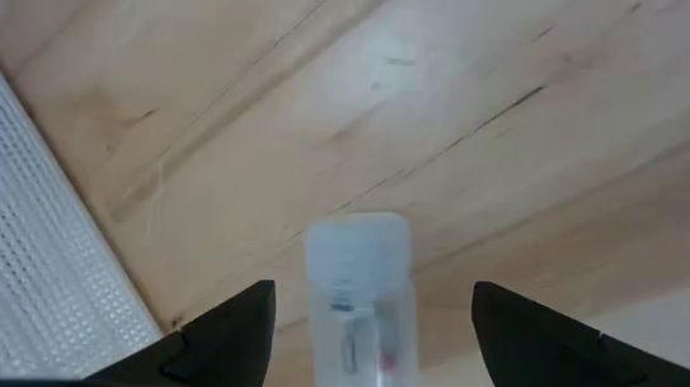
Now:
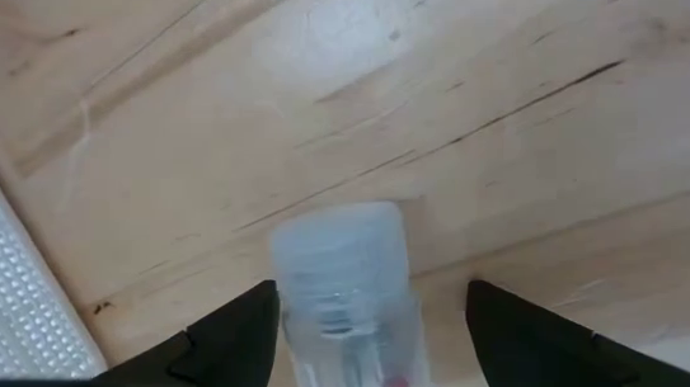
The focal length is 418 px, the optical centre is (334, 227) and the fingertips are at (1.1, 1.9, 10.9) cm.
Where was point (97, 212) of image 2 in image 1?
[171, 243]
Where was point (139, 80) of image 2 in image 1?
[198, 140]
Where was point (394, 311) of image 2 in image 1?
[391, 299]
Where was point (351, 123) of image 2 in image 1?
[353, 154]
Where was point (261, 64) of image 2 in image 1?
[285, 117]
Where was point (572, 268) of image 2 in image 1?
[526, 256]
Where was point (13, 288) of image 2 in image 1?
[114, 307]
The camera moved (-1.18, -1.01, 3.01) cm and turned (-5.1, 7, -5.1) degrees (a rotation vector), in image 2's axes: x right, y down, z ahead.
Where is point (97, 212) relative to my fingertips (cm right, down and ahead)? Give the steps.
In image 1: (171, 243)
Lens distortion: small
Without the rotation = (171, 243) rotated by (5.1, -7, 5.1) degrees = (109, 188)
Shift in y = 188 - 212 = -24 px
Pixels from centre = 188 - 227 = -39 px
Depth = (focal length * move down - pixels from centre * move ahead) / shift = (418 * (-1.01) - (-39) * 3.01) / (-24) = (-422.18 - (-117.39)) / (-24) = -304.79 / (-24) = 12.7 cm
Right of the camera = (x - centre x) * depth / focal length = (97 - 334) * 12.7 / 418 = -7.2 cm
Down from the camera = (y - centre y) * depth / focal length = (212 - 227) * 12.7 / 418 = -0.5 cm
From the fingertips = (right, down, depth) - fingertips = (-7.2, -0.5, 12.7) - (1.1, 1.9, 10.9) = (-8.3, -2.4, 1.8) cm
Would closing now pinch that exact spot? no
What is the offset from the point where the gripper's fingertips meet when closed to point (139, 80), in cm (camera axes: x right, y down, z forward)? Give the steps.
In image 1: (198, 140)
Lens distortion: small
Without the rotation = (198, 140) rotated by (5.1, -7, 5.1) degrees = (145, 80)
Shift in x = 145 - 139 = 6 px, too small to triangulate
Depth: about 11.4 cm
Right of the camera = (x - centre x) * depth / focal length = (139 - 334) * 11.4 / 418 = -5.3 cm
Down from the camera = (y - centre y) * depth / focal length = (80 - 227) * 11.4 / 418 = -4.0 cm
From the fingertips = (right, down, depth) - fingertips = (-5.3, -4.0, 11.4) - (1.1, 1.9, 10.9) = (-6.4, -5.9, 0.5) cm
Would closing now pinch that exact spot? no
